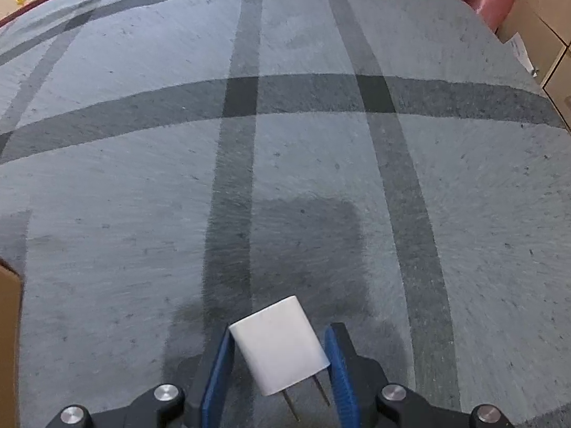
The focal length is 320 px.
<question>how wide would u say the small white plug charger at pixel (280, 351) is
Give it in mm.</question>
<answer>27 mm.</answer>
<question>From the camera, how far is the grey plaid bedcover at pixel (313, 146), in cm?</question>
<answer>22.6 cm.</answer>
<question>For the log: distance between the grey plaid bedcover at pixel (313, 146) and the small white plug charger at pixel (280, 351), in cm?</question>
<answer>16.2 cm.</answer>
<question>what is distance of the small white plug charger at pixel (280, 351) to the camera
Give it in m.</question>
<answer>0.109 m.</answer>
